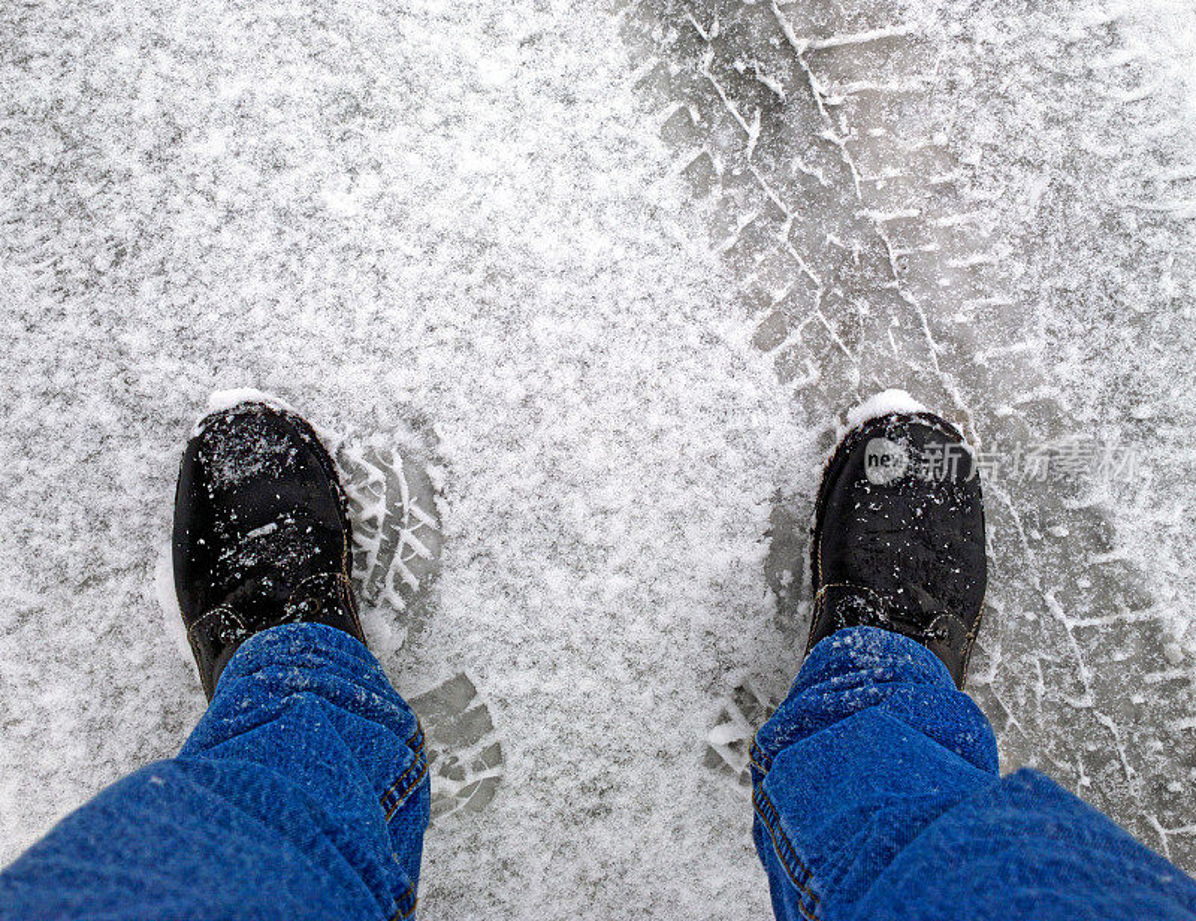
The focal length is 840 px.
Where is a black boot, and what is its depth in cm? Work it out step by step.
Position in the image: (257, 534)
Edges: (210, 698), (263, 405)
Size in pixels = √((263 − 210)² + (698 − 405)²) = 298 px
Real size ≈ 18.5 cm
Depth = focal length × real size ÷ size in pixels = 840 × 18.5 ÷ 298 = 52.1 cm
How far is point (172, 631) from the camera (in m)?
0.55
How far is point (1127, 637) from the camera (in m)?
0.55
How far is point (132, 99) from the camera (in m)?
0.55
